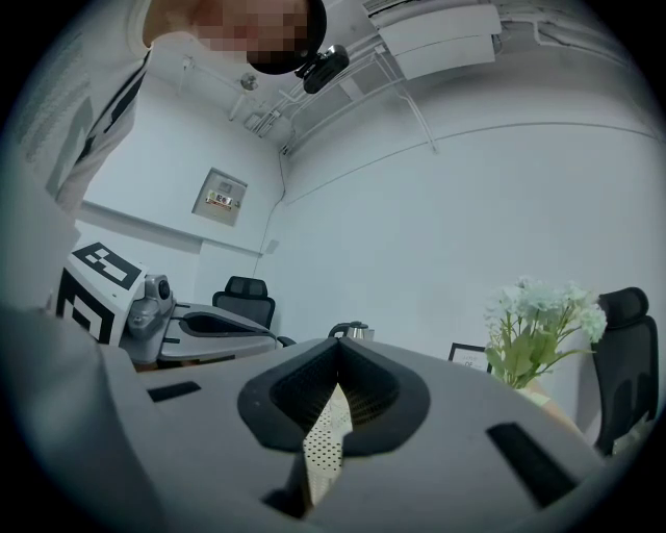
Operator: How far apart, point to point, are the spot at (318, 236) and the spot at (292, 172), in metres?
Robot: approx. 1.159 m
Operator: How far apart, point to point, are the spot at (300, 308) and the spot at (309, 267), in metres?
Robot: approx. 0.339 m
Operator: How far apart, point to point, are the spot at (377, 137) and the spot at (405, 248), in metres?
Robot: approx. 0.948 m
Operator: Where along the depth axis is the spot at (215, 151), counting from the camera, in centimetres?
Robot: approx. 114.4 cm
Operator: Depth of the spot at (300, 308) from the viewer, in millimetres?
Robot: approx. 1204 mm
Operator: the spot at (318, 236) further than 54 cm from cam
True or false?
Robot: true
